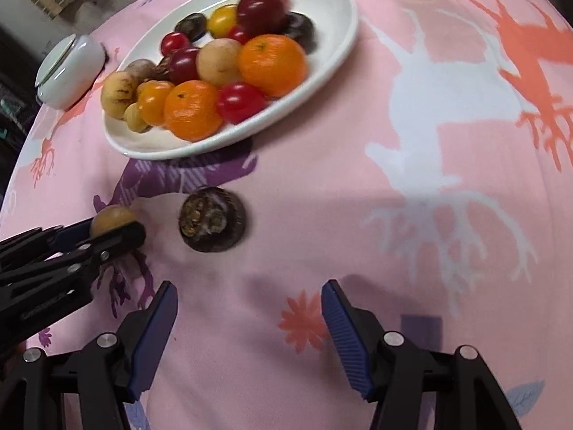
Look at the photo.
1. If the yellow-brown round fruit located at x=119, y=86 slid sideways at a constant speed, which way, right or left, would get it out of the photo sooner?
left
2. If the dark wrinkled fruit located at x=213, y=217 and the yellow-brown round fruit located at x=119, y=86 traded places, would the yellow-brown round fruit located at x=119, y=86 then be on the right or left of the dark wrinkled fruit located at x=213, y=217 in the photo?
right
